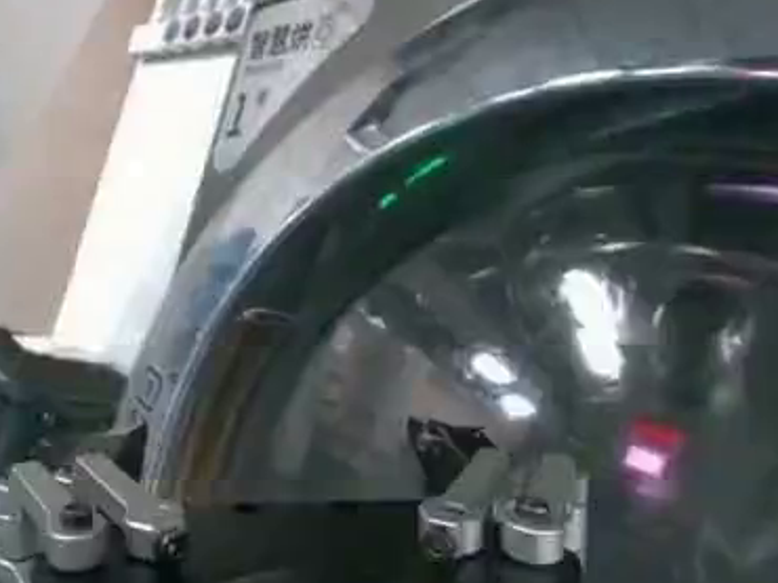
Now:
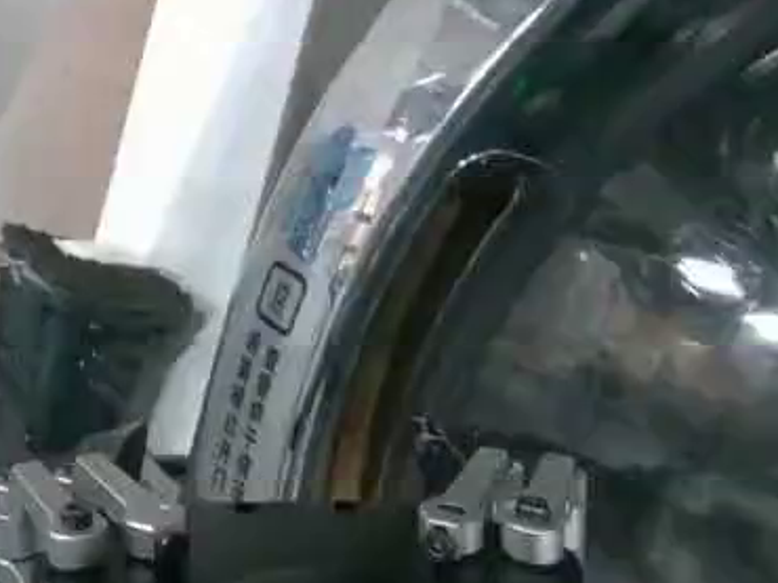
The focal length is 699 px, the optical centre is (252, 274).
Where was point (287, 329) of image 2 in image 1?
[151, 409]
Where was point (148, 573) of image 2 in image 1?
on the gripper
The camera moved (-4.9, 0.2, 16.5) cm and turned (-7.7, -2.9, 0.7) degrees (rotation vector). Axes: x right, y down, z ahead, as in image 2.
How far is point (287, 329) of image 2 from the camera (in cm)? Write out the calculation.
Same point in image 1: (151, 409)
Lens distortion: small
With the camera's turn undone = (151, 409) rotated by (7.7, 2.9, -0.7) degrees = (189, 314)
Disparity in x = 189 − 287 = -98 px
Pixels from centre = 189 − 252 = -63 px
Depth = (focal length × move right − pixels from centre × move ahead) ÷ disparity = (699 × (-4.9) − (-63) × 16.5) ÷ (-98) = (-3425.1 − (-1039.5)) ÷ (-98) = -2385.6 ÷ (-98) = 24.3 cm
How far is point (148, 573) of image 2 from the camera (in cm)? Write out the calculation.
Same point in image 1: it moves with the camera, so can't triangulate
Depth by eye ≈ 13.4 cm
